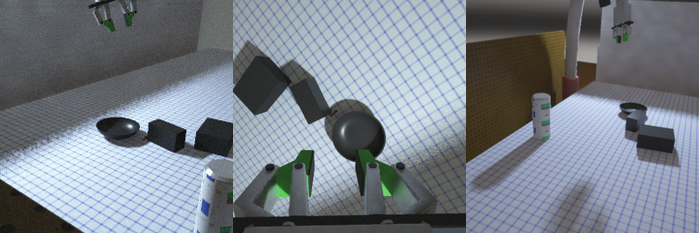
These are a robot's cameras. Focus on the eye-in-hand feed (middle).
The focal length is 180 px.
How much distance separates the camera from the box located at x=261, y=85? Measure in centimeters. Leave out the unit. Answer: 36.9
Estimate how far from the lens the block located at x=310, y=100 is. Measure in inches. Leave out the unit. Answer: 13.8
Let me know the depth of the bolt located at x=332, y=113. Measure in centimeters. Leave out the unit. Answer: 39.2
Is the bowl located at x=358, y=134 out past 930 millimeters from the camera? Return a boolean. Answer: False
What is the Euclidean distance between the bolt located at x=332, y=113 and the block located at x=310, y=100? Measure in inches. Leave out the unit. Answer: 2.4
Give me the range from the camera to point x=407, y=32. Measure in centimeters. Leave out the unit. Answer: 33.6
